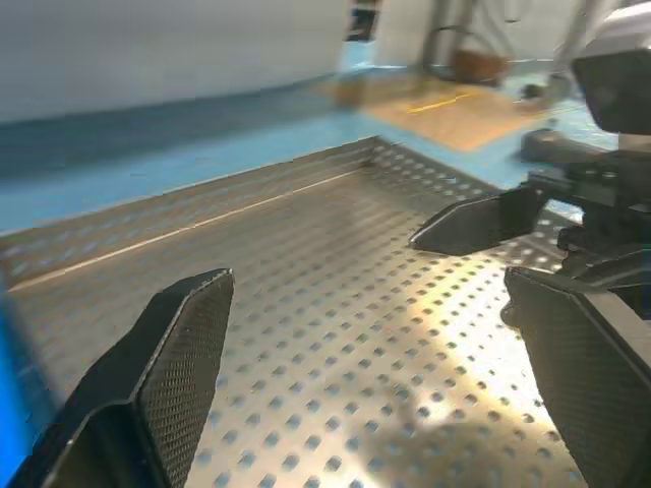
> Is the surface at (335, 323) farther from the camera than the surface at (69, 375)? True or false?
True.
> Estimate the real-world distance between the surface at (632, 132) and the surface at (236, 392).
I get 23 centimeters.
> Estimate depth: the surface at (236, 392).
Maybe 22 centimeters.
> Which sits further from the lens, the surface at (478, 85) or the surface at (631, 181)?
The surface at (478, 85) is deeper.
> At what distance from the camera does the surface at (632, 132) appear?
Roughly 17 centimeters from the viewpoint.
